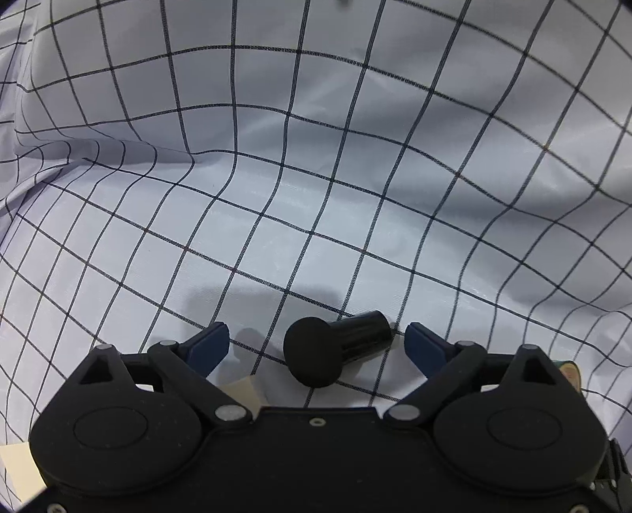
Identify the one closer to the camera: the point at (156,279) or the point at (400,219). -> point at (156,279)
Which of these two is further from the camera: the point at (207,186), the point at (331,371)? -> point at (207,186)
Does the camera see the point at (426,278) from a shorter distance than the point at (470,118)? -> no
In the actual world, the point at (207,186) is how far from the point at (331,371)? (in mm) Leave out the unit. -> 164
Give me the direct distance from the point at (230,203) to the point at (470,118). (in mm) Leave out the unit. -> 187
How far away does the point at (230,203) sit from the point where this was shot? (in mm) Leave out the unit. -> 211
